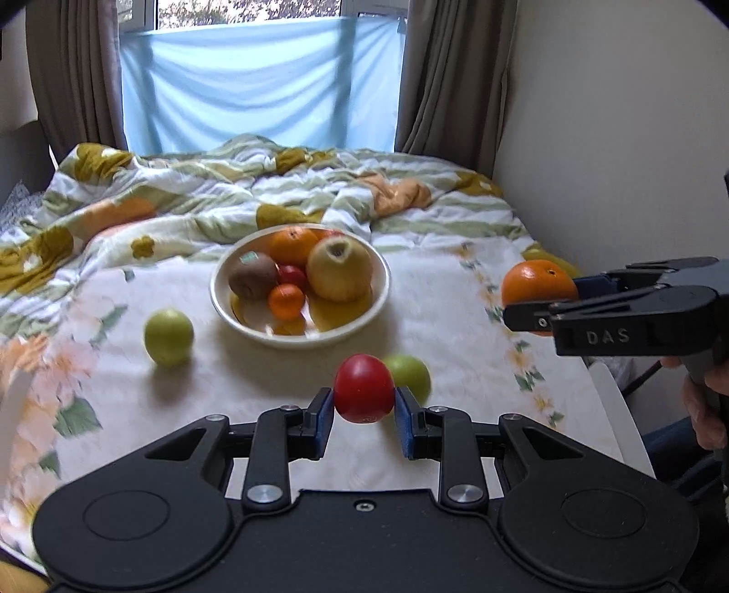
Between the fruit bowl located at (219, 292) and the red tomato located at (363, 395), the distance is 26 centimetres.
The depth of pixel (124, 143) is 109 centimetres.
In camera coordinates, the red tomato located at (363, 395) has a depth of 14 centimetres.
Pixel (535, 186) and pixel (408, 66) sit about 70 centimetres from each other.
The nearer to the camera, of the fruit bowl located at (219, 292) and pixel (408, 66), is the fruit bowl located at (219, 292).
